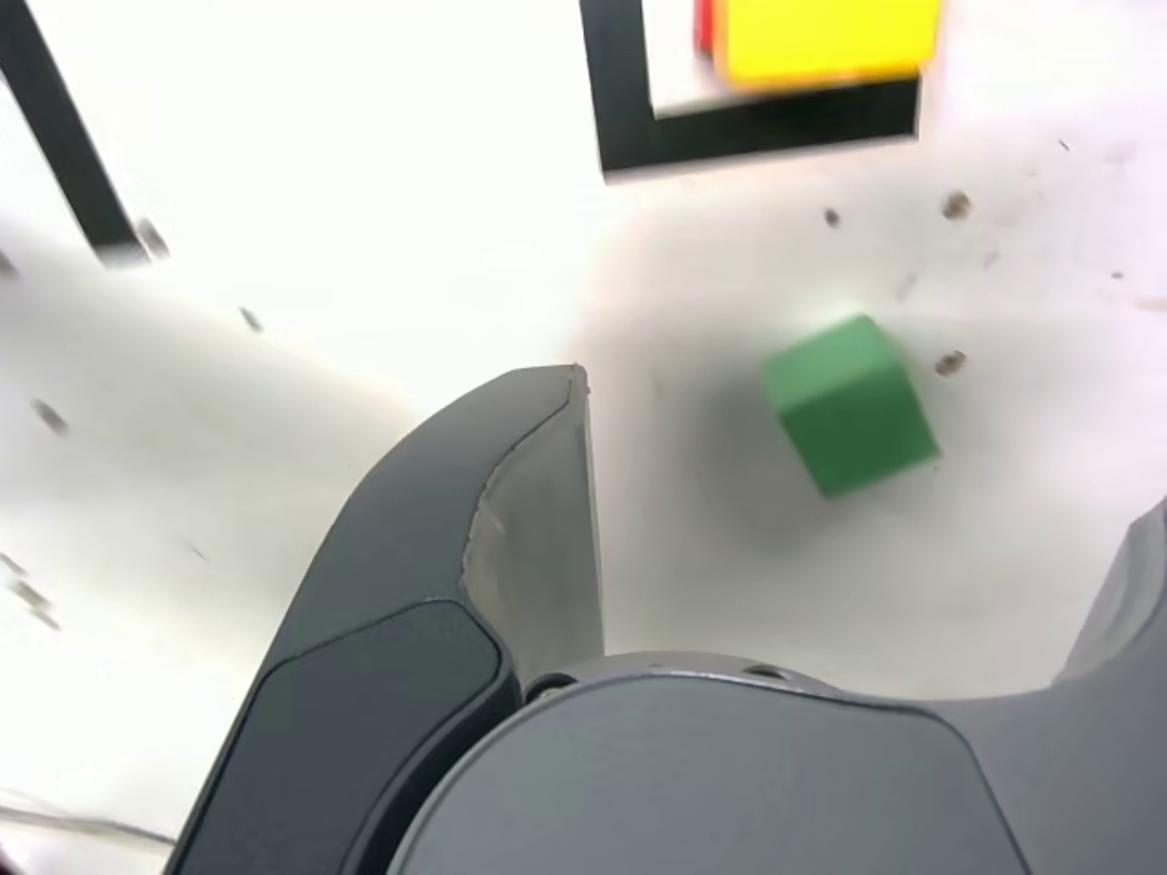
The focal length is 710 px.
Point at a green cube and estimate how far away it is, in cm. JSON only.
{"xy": [841, 392], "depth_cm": 22.0}
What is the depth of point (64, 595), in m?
0.353
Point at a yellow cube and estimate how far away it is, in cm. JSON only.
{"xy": [772, 44], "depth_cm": 13.8}
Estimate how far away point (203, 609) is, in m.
0.349
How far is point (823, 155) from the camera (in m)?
0.222
